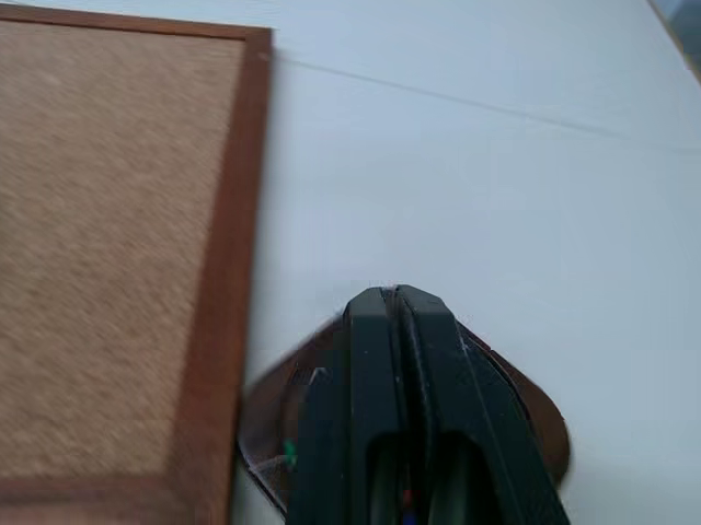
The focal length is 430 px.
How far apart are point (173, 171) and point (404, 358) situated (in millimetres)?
165

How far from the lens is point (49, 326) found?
0.144 m

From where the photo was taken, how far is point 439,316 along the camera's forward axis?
0.243 feet

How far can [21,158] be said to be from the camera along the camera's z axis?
19.1 cm

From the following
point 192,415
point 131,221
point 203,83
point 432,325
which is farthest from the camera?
point 203,83

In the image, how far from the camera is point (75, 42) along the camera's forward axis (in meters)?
0.258

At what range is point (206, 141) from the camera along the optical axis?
0.215m

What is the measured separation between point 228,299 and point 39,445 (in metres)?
0.068

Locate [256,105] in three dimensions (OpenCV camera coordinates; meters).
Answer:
(-0.047, -0.083, 0.228)

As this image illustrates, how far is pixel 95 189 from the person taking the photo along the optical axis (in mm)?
185

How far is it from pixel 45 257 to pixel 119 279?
3.0 cm

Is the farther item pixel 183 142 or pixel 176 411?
pixel 183 142

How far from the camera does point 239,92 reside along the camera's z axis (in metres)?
0.237

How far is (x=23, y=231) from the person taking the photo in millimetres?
167

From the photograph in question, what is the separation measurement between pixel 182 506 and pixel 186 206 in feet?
0.386

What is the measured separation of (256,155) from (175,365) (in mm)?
104

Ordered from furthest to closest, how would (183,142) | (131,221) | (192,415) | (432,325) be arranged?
(183,142)
(131,221)
(192,415)
(432,325)

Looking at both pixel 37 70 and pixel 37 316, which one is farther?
pixel 37 70

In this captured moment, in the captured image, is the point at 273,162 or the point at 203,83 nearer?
the point at 273,162

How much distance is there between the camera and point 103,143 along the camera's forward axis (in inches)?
8.04

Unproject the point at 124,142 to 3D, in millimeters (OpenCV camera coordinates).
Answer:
(-107, -58, 207)

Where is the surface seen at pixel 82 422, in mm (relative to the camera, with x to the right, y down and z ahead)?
(-78, 48, 127)

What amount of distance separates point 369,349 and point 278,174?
15.9 centimetres
